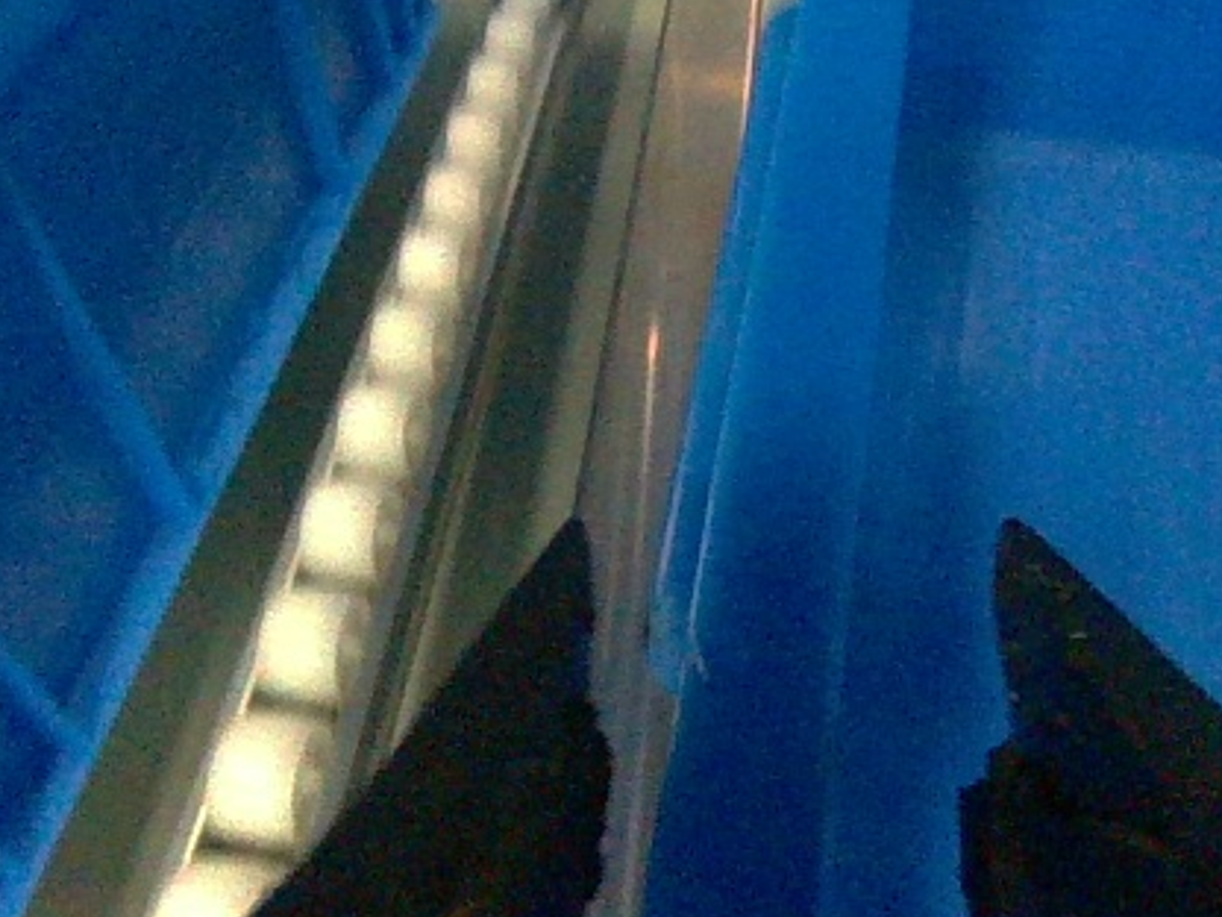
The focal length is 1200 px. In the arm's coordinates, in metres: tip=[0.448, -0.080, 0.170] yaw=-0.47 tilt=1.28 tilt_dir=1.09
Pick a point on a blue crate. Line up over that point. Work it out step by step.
Blue crate: at (1179, 230)
Spot straight below the gripper: (795, 595)
Offset right in the image ≈ 0.133 m
Offset up in the image ≈ 0.197 m
Image right, in the arm's axes = (cos(yaw), sin(yaw)) = (cos(-0.47), sin(-0.47)) = (0.892, -0.453)
Image up, in the arm's axes = (-sin(yaw), cos(yaw)) = (0.453, 0.892)
Move = offset right * image right + offset up * image up = 0.133 * (0.892, -0.453) + 0.197 * (0.453, 0.892) = (0.208, 0.115) m
Goal = tip + move = (0.448, -0.080) + (0.208, 0.115) = (0.656, 0.035) m
Length of the move = sqrt(0.208^2 + 0.115^2) = 0.238 m
Lined up before the move (within 0.02 m)? 0.238 >= 0.02, so no
